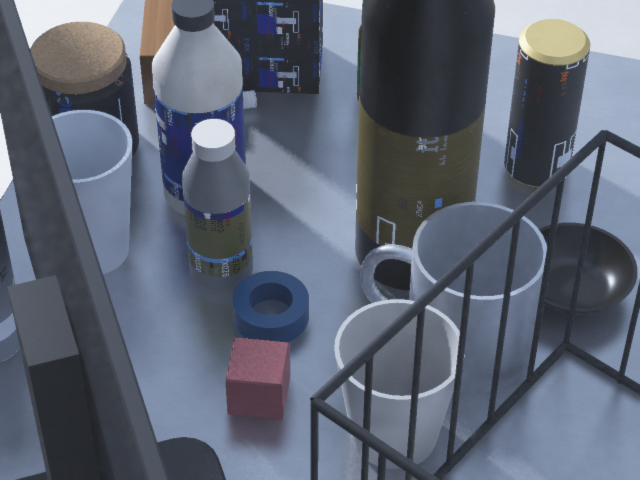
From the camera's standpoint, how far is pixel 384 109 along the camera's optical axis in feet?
3.446

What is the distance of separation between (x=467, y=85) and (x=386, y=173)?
0.095 m

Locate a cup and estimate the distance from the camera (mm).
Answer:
(399, 376), 1076 mm

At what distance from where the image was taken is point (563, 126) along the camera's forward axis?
3.921 feet

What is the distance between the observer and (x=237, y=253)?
1.144 m

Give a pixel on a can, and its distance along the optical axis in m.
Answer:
[545, 99], 1.173 m

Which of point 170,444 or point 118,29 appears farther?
point 118,29

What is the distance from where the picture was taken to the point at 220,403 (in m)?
1.093

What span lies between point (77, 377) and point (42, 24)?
6.992ft

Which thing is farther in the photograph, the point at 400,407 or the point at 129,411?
the point at 400,407

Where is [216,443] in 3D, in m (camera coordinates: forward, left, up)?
(1.069, 0.071, -0.139)

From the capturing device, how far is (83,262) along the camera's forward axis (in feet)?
2.109

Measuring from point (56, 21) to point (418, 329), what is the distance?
2053 mm

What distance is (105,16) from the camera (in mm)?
2836

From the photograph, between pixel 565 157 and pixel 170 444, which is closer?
pixel 170 444

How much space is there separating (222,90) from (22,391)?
258 millimetres

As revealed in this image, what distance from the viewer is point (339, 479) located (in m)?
1.049

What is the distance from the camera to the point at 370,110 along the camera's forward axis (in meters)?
1.065

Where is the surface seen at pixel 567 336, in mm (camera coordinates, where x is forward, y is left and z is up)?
(1116, -177, -69)
